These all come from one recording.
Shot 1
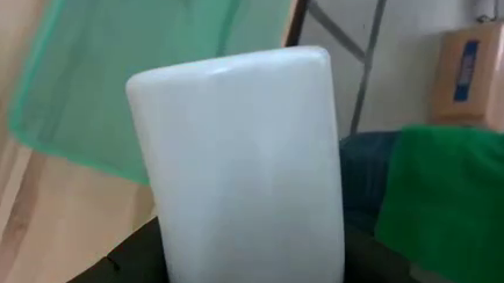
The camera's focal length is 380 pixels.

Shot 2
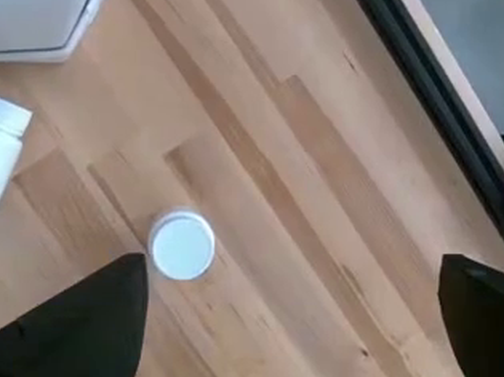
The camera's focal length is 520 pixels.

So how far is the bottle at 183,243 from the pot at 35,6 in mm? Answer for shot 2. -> 145
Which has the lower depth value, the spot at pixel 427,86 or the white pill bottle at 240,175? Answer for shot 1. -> white pill bottle at 240,175
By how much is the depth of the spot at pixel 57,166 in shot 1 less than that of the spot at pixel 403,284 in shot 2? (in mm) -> 120
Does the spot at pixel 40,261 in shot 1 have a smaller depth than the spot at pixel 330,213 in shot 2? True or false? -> True.
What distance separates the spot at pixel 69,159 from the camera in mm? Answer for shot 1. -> 288
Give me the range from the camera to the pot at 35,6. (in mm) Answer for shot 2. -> 254
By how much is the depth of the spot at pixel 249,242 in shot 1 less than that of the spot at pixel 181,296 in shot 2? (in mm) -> 299
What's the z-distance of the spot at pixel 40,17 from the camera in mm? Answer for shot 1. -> 272
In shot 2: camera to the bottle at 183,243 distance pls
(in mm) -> 297
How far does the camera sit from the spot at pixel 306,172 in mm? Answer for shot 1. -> 71
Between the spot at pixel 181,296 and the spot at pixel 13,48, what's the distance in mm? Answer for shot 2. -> 196
